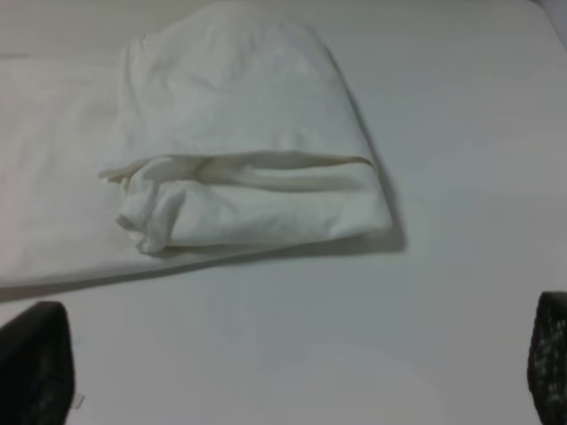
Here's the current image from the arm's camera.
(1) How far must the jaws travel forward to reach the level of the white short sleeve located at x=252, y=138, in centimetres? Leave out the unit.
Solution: 36.5
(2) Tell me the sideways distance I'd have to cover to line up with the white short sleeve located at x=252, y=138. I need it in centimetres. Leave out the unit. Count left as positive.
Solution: 2.5
